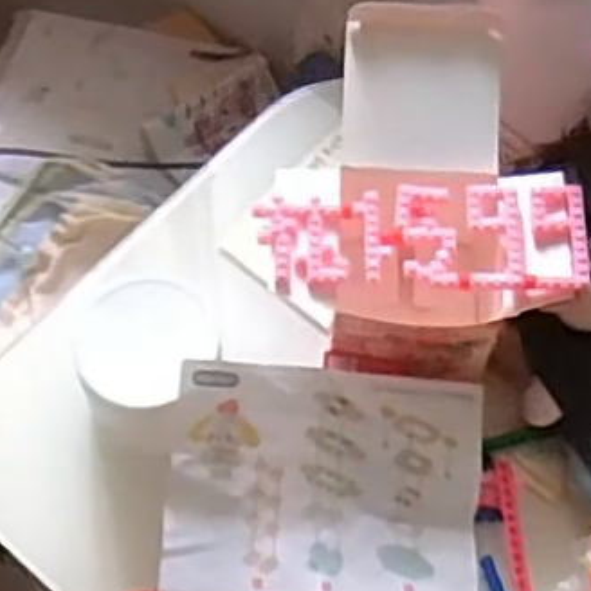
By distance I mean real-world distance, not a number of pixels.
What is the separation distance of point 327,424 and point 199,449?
0.229 feet

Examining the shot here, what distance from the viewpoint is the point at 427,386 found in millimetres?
583

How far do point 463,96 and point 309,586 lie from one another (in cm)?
28.3

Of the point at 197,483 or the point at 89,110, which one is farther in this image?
the point at 89,110

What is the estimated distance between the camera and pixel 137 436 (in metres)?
0.57

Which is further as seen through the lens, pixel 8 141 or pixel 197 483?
pixel 8 141

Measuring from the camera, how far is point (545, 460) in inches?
24.07

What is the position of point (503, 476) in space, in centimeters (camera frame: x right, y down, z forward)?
(11.4, 9.9, 59.4)

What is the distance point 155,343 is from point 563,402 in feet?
0.75

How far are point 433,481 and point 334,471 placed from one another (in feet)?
0.18

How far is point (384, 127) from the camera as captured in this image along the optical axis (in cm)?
61.0

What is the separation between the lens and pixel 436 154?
0.61 m

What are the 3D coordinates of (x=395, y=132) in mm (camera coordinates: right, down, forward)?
(57, -94, 610)

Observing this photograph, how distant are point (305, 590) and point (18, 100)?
0.55m

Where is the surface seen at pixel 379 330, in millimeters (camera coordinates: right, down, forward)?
(46, 19, 585)

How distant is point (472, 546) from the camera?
0.59 meters

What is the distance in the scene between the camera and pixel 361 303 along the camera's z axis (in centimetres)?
64.1

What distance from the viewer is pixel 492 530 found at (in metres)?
0.59

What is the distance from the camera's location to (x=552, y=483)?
2.004ft

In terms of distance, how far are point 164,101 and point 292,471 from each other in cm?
45.6

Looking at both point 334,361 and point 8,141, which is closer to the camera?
point 334,361
